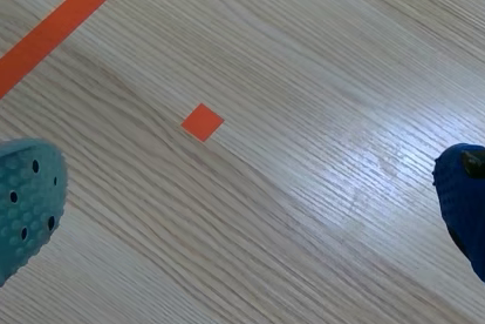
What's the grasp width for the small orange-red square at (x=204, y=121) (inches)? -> Around 0.8 inches across.
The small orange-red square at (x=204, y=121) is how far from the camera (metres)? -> 0.298 metres, roughly.
